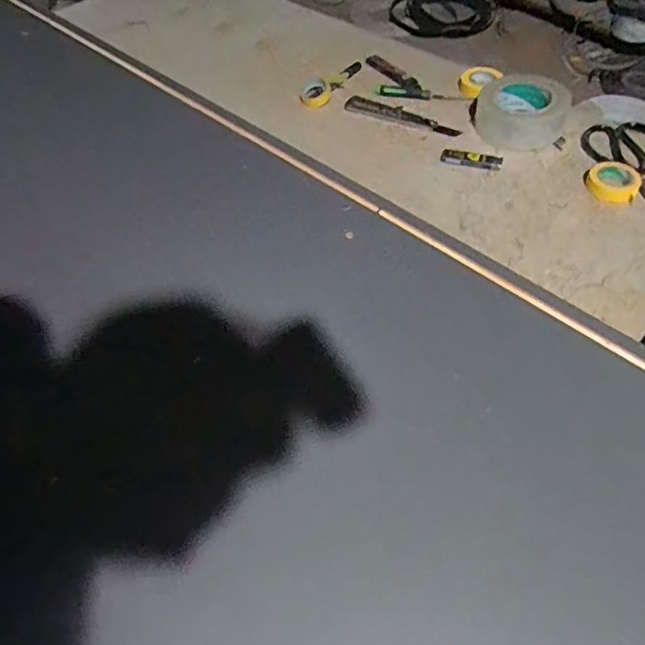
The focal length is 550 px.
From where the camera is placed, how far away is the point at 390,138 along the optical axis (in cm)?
80.9

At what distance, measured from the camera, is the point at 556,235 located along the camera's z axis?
66.9 centimetres

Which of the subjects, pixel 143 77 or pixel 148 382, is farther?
pixel 143 77

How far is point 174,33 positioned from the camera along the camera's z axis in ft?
4.007

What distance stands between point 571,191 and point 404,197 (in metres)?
0.220

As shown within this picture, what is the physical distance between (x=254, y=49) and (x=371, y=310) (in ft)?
2.193

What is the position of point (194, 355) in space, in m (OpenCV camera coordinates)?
(-0.135, 0.035, 0.576)

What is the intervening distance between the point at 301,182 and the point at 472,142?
277 mm

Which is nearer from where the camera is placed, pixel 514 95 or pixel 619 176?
pixel 619 176

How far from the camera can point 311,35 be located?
1001 millimetres

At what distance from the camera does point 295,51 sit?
1.018m

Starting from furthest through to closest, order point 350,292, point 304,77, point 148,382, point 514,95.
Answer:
point 304,77
point 514,95
point 350,292
point 148,382

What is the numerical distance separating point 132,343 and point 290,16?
29.88 inches

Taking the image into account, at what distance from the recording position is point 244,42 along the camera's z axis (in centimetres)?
106.3

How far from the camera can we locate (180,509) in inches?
20.97

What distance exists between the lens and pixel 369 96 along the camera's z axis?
0.871 metres

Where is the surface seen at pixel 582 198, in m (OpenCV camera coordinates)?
(0.337, -0.160, 0.708)

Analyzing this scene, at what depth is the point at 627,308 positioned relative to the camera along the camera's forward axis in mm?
602

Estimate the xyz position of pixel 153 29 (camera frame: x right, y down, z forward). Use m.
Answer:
(-0.371, -0.643, 1.197)

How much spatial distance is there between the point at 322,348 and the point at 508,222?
310 mm

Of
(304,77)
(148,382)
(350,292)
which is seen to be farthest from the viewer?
(304,77)

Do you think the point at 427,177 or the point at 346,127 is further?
the point at 346,127

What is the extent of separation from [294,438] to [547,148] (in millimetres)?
559
